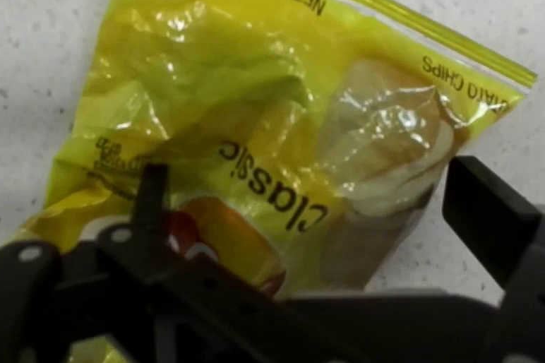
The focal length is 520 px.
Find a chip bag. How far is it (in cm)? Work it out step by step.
Location: (274, 82)
Endpoints: (94, 54), (441, 170)
Apparent size = sqrt((441 - 94)**2 + (170 - 54)**2) = 366 px
Real size ~ 10.4 cm
Depth = focal length * real size / apparent size = 520 * 10.4 / 366 = 14.8 cm
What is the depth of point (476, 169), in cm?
14.7
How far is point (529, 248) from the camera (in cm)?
10.2
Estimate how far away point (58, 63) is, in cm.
16.6
